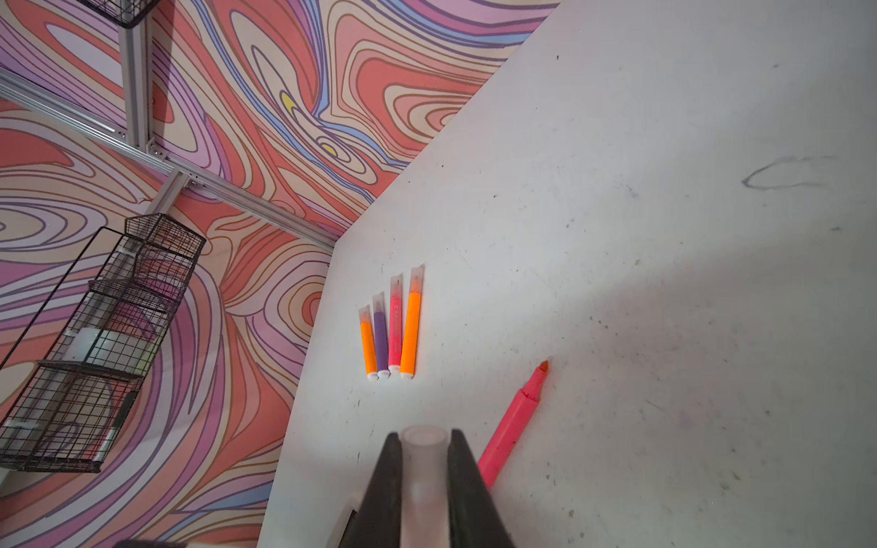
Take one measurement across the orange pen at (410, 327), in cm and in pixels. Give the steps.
Real size ≈ 14.0 cm
Opposite edges: (406, 378), (417, 267)
Size in pixels = √((417 - 406)² + (378 - 267)²) = 112 px
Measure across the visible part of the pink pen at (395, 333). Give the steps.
Real size ≈ 13.2 cm
Opposite edges: (395, 276), (395, 373)
Size in pixels = 373 - 276 = 97 px
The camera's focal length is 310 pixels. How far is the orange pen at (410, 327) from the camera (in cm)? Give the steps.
Depth = focal length × real size / size in pixels = 310 × 14.0 / 112 = 38.8 cm
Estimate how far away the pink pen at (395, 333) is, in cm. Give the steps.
Depth = focal length × real size / size in pixels = 310 × 13.2 / 97 = 42.2 cm
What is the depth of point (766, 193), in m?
0.16
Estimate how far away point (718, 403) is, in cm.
14.4
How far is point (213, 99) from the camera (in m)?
0.58
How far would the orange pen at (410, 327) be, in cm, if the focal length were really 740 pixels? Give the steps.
Depth = focal length × real size / size in pixels = 740 × 14.0 / 112 = 92.5 cm
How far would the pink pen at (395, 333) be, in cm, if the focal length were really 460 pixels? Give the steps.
Depth = focal length × real size / size in pixels = 460 × 13.2 / 97 = 62.6 cm
